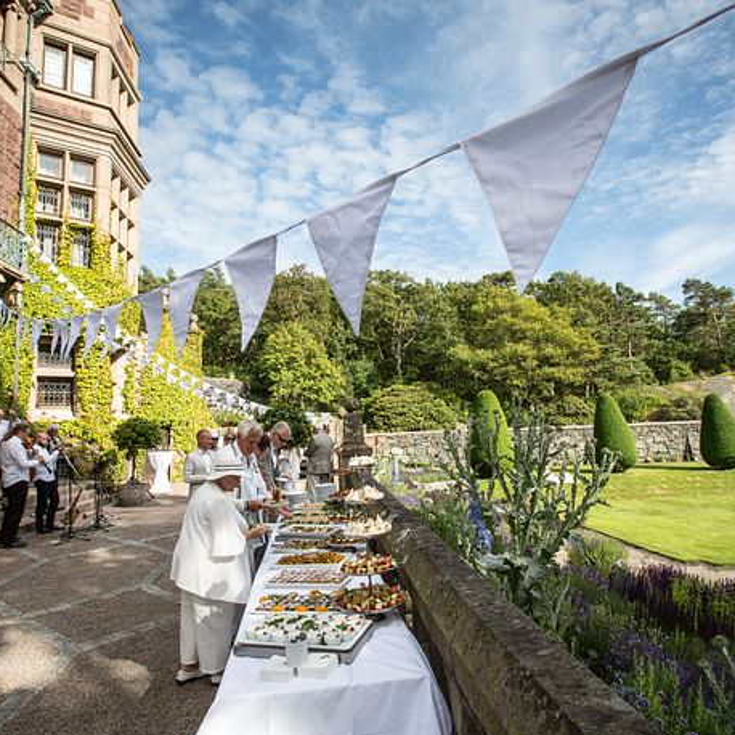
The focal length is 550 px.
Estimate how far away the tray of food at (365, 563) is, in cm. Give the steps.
Opposite edges: (341, 566), (394, 562)
Physical size ≈ 38.5 cm
Apparent size = √((394 − 341)² + (566 − 562)²) = 53 px
Distance = focal length × physical size ÷ apparent size = 550 × 38.5 ÷ 53 = 399.5 cm
